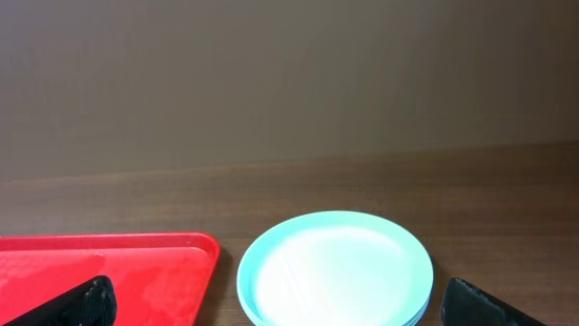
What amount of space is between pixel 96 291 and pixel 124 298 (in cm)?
31.0

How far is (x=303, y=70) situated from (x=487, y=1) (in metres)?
0.29

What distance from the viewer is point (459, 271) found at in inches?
13.56

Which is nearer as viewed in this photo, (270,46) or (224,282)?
(224,282)

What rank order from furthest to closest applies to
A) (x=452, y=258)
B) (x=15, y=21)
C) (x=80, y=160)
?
(x=80, y=160) → (x=15, y=21) → (x=452, y=258)

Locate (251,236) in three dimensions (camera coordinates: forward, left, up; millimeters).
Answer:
(430, 48, -93)

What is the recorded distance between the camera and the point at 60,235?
47.1 centimetres

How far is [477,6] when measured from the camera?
51.7cm

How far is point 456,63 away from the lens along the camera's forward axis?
55.1 cm

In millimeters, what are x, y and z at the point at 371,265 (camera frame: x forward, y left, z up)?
(352, -84, -106)

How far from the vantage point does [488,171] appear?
20.51 inches

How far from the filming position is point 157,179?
1.996 feet

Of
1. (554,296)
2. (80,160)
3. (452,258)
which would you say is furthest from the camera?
(80,160)

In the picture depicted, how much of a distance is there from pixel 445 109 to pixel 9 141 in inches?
31.80

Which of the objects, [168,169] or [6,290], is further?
[168,169]

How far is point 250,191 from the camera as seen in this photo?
0.53 metres

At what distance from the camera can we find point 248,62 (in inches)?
22.12

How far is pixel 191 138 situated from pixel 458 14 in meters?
0.48

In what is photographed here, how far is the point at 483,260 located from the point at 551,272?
5.7 centimetres

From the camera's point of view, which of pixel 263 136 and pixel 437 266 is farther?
pixel 263 136

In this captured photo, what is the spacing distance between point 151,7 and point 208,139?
0.23 metres

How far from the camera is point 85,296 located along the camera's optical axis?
0.08 metres

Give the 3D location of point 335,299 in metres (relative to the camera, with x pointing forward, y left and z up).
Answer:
(0.318, -0.043, -0.127)
